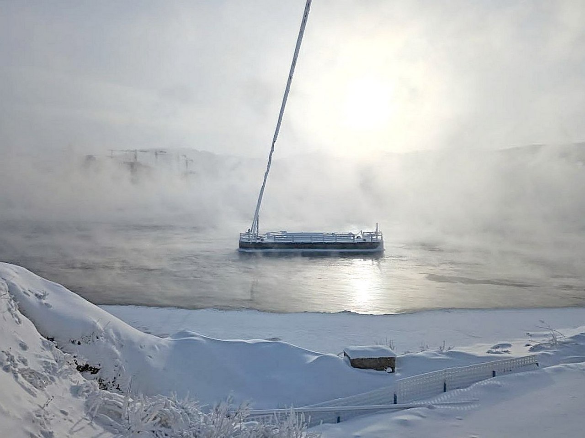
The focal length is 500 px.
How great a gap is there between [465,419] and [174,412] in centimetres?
351

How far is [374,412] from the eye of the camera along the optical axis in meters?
6.85

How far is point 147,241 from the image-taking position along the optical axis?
1636 inches

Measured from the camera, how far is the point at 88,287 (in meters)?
20.8

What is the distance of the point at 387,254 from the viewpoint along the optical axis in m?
36.5

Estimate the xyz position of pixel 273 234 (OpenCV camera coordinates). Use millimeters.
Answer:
(-1662, 1382, 43594)

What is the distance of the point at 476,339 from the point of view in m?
12.8

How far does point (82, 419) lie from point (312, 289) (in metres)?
17.4

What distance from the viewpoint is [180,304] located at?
696 inches

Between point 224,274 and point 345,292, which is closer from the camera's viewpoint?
point 345,292

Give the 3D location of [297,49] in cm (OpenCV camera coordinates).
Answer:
(31, -992, 2916)

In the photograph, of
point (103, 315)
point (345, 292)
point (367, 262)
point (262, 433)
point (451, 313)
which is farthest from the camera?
point (367, 262)

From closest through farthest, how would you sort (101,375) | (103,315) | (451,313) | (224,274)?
1. (101,375)
2. (103,315)
3. (451,313)
4. (224,274)

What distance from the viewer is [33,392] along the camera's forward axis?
4863 mm

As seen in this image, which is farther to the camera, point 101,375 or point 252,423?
point 101,375

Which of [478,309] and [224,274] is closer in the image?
[478,309]

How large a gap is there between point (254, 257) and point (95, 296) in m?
15.8

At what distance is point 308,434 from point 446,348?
7.20 m

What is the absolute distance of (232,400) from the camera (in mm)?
7512

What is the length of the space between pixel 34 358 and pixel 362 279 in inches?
807

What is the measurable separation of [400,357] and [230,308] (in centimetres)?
896

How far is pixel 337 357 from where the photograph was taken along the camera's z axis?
8.81 m

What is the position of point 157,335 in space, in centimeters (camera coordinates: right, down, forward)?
(-339, 293, 1255)
